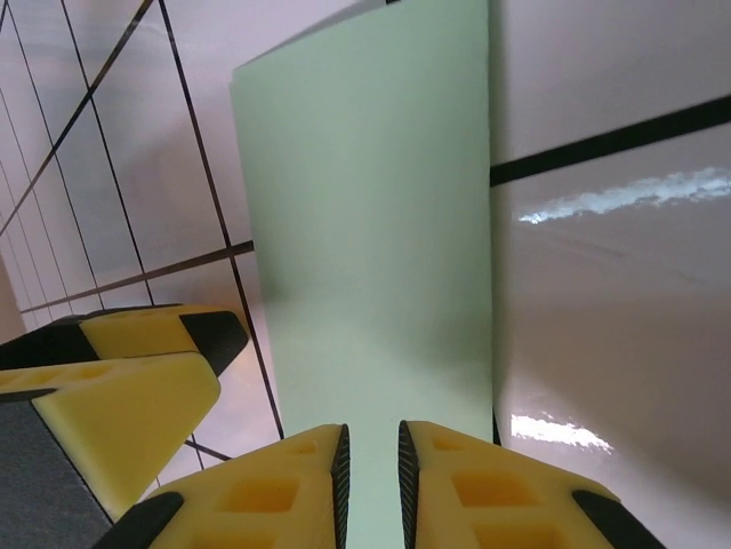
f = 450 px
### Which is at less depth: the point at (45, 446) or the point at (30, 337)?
the point at (45, 446)

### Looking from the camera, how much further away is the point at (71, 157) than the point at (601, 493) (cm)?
about 22.3cm

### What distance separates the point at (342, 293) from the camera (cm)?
about 13.5cm

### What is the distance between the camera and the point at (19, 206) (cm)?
about 43.6cm

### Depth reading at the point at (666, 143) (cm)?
about 7.2cm

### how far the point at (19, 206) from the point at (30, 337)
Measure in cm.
about 35.1cm

